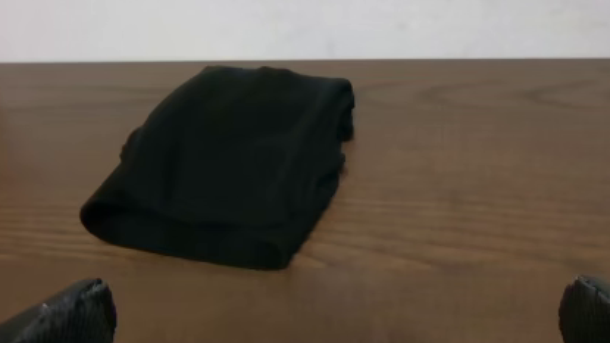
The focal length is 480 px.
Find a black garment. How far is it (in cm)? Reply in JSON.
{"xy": [213, 196], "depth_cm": 33.6}
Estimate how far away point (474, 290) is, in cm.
29.9
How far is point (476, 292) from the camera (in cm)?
29.8
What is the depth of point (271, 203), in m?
0.327
